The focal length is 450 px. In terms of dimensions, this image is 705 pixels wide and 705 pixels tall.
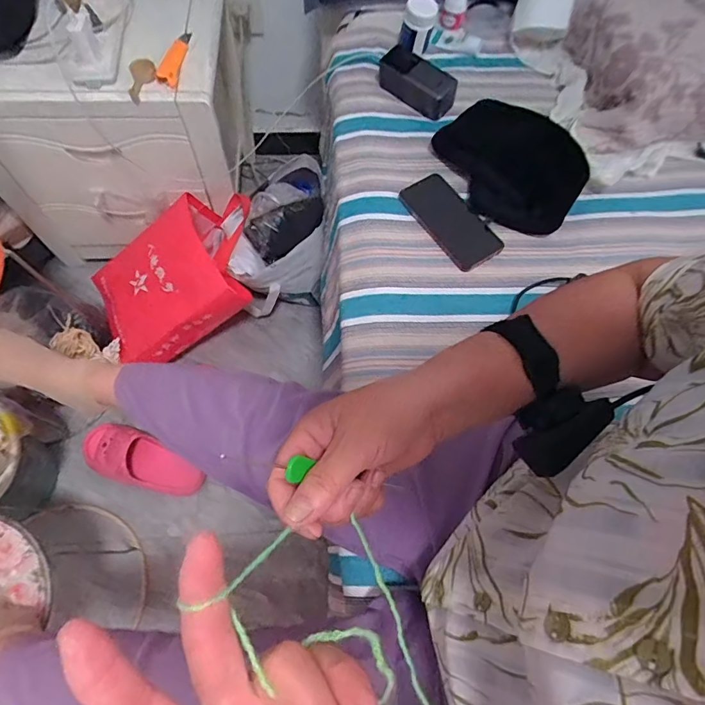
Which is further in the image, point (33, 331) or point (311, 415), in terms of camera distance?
point (33, 331)

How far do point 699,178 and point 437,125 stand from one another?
49.8 centimetres

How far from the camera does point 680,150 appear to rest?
833mm

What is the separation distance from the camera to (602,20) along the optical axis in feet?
2.83

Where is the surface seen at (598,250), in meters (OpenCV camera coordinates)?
(0.388, -0.161, 0.714)

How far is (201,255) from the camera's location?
3.021ft

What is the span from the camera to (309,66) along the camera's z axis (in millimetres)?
1185

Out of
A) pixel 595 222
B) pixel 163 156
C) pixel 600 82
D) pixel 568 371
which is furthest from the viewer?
pixel 163 156

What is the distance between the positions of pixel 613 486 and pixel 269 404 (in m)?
0.34

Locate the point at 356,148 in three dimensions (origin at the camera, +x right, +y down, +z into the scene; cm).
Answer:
(0.6, -33.4, 73.9)

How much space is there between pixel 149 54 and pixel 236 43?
251 mm

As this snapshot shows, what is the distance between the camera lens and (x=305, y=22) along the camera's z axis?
106.7 cm

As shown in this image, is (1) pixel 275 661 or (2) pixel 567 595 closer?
(1) pixel 275 661

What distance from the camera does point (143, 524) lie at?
3.154 feet

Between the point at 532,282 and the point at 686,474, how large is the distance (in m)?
0.48

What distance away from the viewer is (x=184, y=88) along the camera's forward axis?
836mm

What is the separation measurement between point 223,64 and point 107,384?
0.97 m

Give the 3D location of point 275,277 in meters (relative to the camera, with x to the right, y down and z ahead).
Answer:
(-0.174, -0.170, 1.019)

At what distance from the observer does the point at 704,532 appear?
8.02 inches

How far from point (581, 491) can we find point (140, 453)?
0.94 metres

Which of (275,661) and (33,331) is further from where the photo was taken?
(33,331)

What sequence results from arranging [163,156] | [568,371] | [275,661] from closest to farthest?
1. [275,661]
2. [568,371]
3. [163,156]

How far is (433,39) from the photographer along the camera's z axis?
91.6cm
